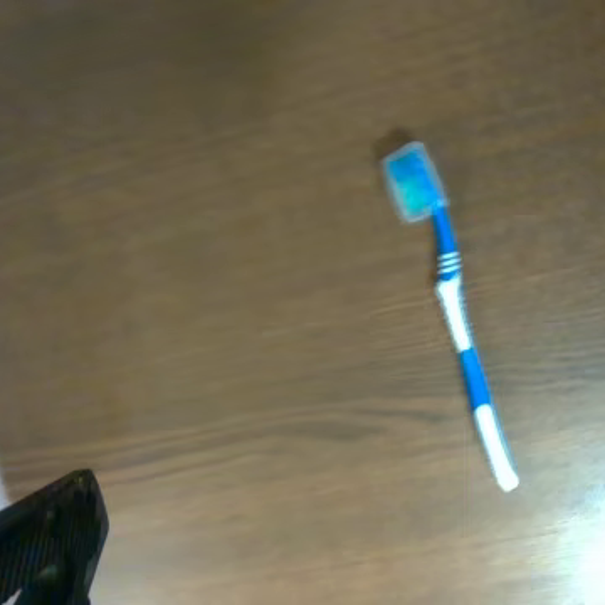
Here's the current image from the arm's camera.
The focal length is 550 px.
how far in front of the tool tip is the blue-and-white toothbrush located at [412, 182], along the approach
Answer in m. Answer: Around 0.207 m to go.
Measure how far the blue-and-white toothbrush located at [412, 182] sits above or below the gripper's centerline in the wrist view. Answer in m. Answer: It's 0.011 m up.
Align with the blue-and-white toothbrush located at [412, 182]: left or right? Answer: Right!
